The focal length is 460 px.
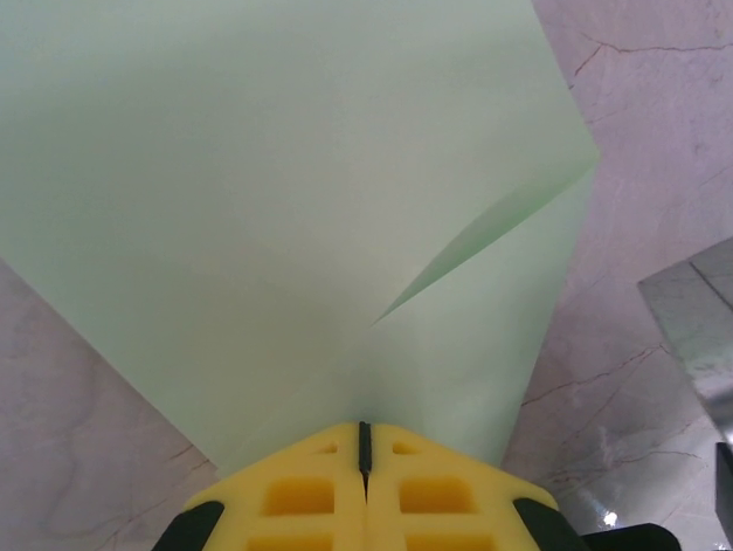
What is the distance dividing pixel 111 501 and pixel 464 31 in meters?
0.104

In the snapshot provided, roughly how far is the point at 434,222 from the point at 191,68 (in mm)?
51

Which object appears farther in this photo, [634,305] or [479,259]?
[634,305]

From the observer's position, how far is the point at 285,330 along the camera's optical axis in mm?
83

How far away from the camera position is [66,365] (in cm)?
6.8

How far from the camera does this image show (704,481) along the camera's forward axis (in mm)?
165

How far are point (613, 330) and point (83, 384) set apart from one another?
12.3 centimetres

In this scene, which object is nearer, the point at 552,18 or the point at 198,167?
the point at 198,167

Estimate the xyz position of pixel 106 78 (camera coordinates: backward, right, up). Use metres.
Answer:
(-0.063, -0.036, 0.028)

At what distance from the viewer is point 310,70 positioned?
75 millimetres

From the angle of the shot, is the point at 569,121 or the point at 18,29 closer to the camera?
the point at 18,29

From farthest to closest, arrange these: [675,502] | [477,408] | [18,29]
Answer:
[675,502]
[477,408]
[18,29]

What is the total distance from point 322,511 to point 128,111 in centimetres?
6.7

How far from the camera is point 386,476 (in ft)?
0.225

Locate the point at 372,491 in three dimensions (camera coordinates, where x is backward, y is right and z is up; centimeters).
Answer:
(-6.5, 0.1, -3.1)

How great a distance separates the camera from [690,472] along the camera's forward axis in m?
0.160

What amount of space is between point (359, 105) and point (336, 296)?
0.034m

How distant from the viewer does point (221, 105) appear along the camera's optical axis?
0.071 metres

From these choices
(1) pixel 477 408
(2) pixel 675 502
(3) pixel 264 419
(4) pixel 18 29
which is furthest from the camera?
(2) pixel 675 502

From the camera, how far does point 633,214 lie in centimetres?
11.8

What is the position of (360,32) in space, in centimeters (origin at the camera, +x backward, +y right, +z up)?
(-7.8, -0.1, 4.1)

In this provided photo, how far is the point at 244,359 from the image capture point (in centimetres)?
8.1

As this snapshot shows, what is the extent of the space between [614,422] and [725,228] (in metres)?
0.068
